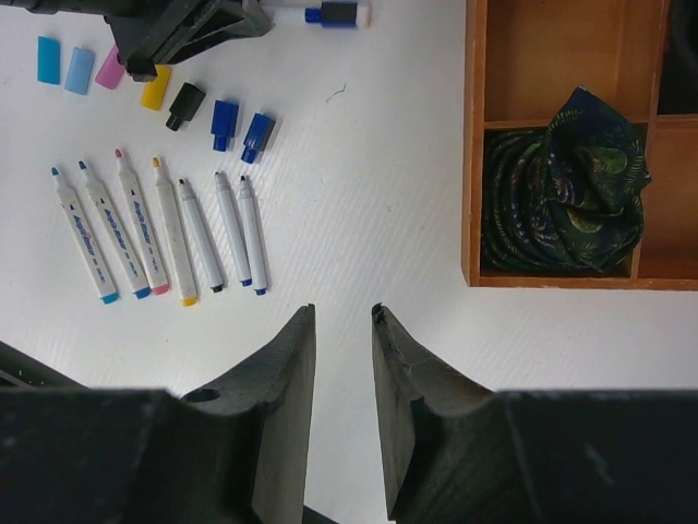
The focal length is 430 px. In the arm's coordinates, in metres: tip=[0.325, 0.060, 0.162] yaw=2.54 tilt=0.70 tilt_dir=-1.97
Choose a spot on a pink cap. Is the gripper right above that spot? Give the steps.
Pink cap: at (110, 73)
Spot straight below the gripper: (381, 244)
Gap right in the picture ≈ -0.190 m
Gap up in the picture ≈ 0.117 m
Picture right, in the arm's axes = (cos(yaw), sin(yaw)) = (cos(2.54), sin(2.54)) = (-0.824, 0.566)
Picture up, in the arm's axes = (-sin(yaw), cos(yaw)) = (-0.566, -0.824)
Move = gap right * picture right + gap up * picture up = -0.190 * (-0.824, 0.566) + 0.117 * (-0.566, -0.824) = (0.090, -0.204) m
New position = tip + move = (0.325, 0.060) + (0.090, -0.204) = (0.415, -0.144) m
Length of the move = sqrt(0.090^2 + (-0.204)^2) = 0.223 m
Lined up (within 0.02 m)? 0.223 >= 0.02, so no
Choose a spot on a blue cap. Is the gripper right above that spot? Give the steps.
Blue cap: at (224, 124)
Spot straight below the gripper: (381, 244)
Gap right in the picture ≈ -0.106 m
Gap up in the picture ≈ 0.080 m
Picture right, in the arm's axes = (cos(yaw), sin(yaw)) = (cos(2.54), sin(2.54)) = (-0.824, 0.566)
Picture up, in the arm's axes = (-sin(yaw), cos(yaw)) = (-0.566, -0.824)
Move = gap right * picture right + gap up * picture up = -0.106 * (-0.824, 0.566) + 0.080 * (-0.566, -0.824) = (0.042, -0.126) m
New position = tip + move = (0.325, 0.060) + (0.042, -0.126) = (0.367, -0.066) m
Length of the move = sqrt(0.042^2 + (-0.126)^2) = 0.133 m
Lined up (within 0.02 m)? 0.133 >= 0.02, so no
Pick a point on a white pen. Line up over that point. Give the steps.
White pen: at (95, 188)
Spot straight below the gripper: (381, 244)
Gap right in the picture ≈ -0.214 m
Gap up in the picture ≈ 0.038 m
Picture right, in the arm's axes = (cos(yaw), sin(yaw)) = (cos(2.54), sin(2.54)) = (-0.824, 0.566)
Picture up, in the arm's axes = (-sin(yaw), cos(yaw)) = (-0.566, -0.824)
Move = gap right * picture right + gap up * picture up = -0.214 * (-0.824, 0.566) + 0.038 * (-0.566, -0.824) = (0.155, -0.152) m
New position = tip + move = (0.325, 0.060) + (0.155, -0.152) = (0.480, -0.092) m
Length of the move = sqrt(0.155^2 + (-0.152)^2) = 0.217 m
Already lined up (within 0.02 m)? 0.217 >= 0.02, so no
